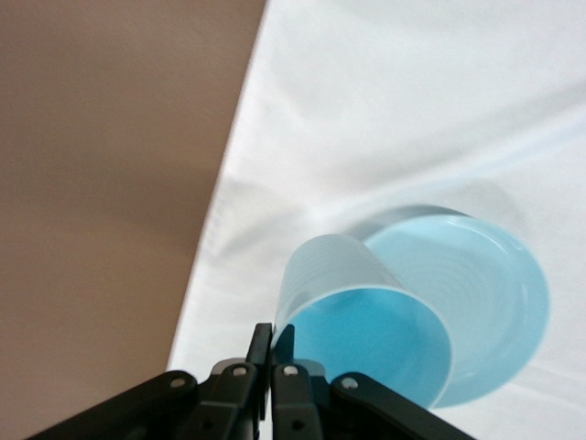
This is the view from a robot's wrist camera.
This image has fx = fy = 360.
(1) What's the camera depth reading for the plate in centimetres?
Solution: 29.4
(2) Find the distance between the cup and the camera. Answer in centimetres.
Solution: 17.4
